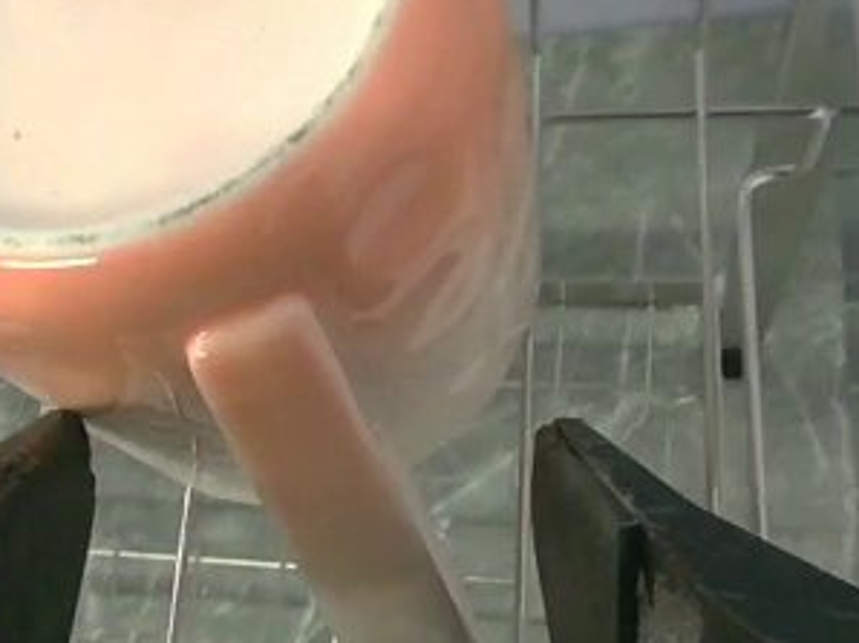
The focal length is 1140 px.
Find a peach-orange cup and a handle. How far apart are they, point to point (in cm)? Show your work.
Peach-orange cup: at (165, 87), depth ~ 11.7 cm
Handle: at (324, 474), depth ~ 12.7 cm
Offset across the image ~ 4.4 cm
Depth offset = 12.7 - 11.7 = 1.0 cm
Straight-line distance = sqrt(offset across the image**2 + depth offset**2) = sqrt(4.4**2 + 1.0**2) = 4.5 cm
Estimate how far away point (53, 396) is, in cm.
13.3
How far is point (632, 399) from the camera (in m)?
0.521
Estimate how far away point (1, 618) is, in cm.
11.3
